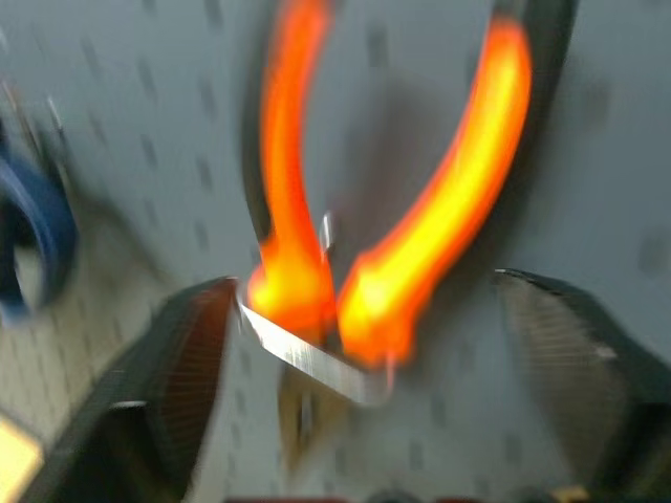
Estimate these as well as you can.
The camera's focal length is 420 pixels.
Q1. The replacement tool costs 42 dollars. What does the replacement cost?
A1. 42 dollars

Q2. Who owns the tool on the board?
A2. I can't tell who owns it from the photo.

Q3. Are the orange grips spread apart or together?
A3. Spread apart

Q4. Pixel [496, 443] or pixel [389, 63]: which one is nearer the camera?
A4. Looks like pixel [389, 63].

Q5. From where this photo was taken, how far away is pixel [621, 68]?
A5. Its depth is about 3.4 inches.

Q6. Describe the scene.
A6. A hand tool with bright orange and black handles hangs on a grey perforated board, with a metal strip across it. Dark gripper fingers reach in from both sides, and a blue ring-shaped object is at the left. The picture is rather blurry.

